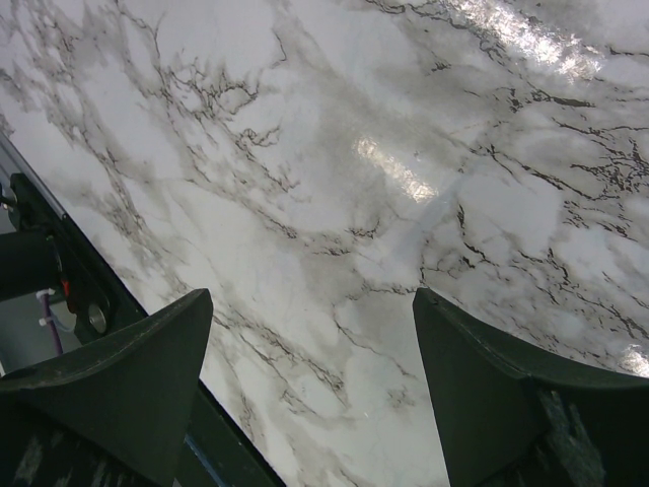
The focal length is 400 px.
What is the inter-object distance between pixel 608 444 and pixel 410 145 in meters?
0.15

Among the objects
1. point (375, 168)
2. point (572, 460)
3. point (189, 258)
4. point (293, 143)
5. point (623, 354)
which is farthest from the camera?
point (189, 258)

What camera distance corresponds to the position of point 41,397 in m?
0.06

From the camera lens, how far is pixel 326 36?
0.19 meters

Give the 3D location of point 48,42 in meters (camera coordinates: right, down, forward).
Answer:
(-0.236, -0.172, 0.333)

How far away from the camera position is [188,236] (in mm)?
289

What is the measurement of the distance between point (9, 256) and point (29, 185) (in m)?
0.09

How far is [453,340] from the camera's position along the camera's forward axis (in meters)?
0.10

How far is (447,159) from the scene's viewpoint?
0.570 feet

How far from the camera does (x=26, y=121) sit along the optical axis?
392 mm

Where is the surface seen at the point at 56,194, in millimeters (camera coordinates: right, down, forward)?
(-271, -51, 394)

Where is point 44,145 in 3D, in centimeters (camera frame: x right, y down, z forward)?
(-27.6, -9.8, 38.4)

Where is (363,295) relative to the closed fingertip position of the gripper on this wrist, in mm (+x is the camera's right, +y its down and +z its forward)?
(26, 7, 67)

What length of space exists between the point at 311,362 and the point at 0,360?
2.014 feet

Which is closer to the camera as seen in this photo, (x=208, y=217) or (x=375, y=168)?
(x=375, y=168)

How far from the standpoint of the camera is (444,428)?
4.38 inches

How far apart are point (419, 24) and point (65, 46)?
0.30m

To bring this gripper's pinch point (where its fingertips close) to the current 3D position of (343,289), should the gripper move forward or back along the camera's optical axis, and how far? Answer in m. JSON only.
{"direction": "forward", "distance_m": 0.074}

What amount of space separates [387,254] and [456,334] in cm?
10.3

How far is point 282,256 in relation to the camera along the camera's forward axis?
9.53 inches

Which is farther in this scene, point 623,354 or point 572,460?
point 623,354

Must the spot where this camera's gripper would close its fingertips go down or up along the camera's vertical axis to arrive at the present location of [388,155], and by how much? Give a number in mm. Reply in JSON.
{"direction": "up", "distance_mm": 62}

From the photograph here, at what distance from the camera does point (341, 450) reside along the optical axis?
0.838ft

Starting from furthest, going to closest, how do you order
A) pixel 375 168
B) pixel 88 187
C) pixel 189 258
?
pixel 88 187 > pixel 189 258 > pixel 375 168

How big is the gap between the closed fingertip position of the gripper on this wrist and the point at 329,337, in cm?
9.5

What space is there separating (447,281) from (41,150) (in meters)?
0.41

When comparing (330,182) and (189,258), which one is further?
(189,258)
